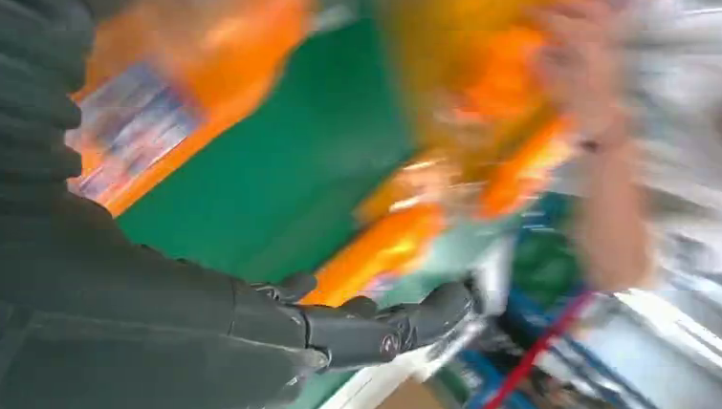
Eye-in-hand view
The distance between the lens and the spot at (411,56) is 39 cm.
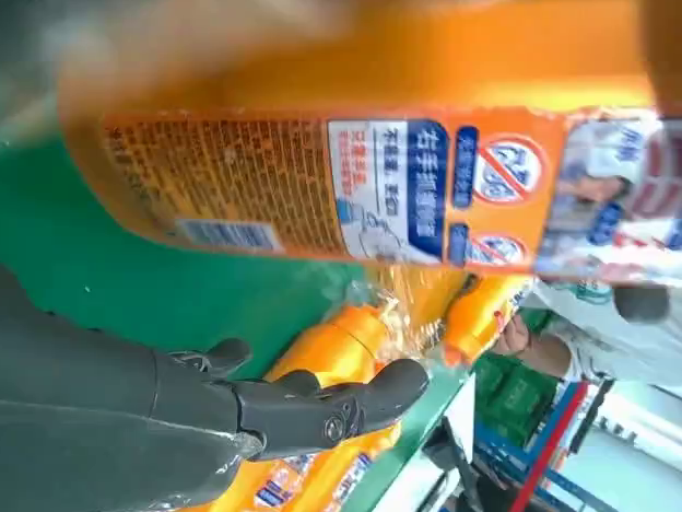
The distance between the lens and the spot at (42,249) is 21 cm.
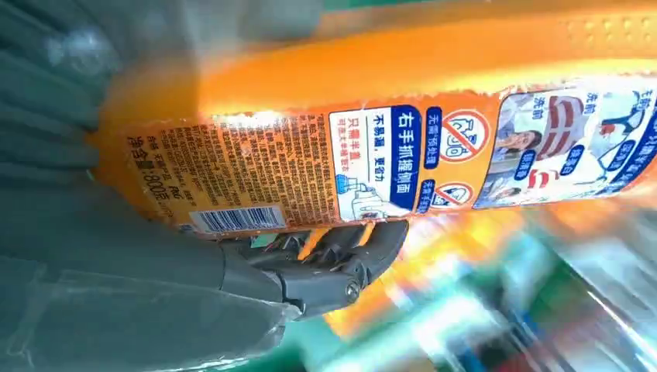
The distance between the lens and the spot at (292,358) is 61 cm.
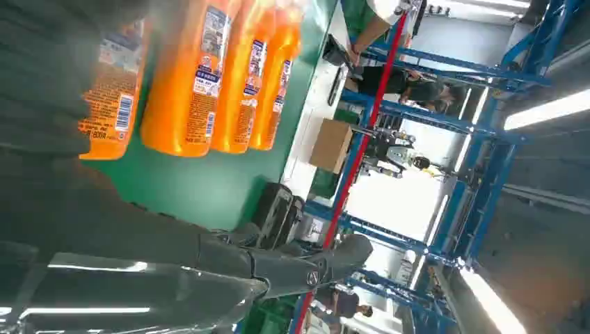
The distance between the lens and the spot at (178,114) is 34 cm.
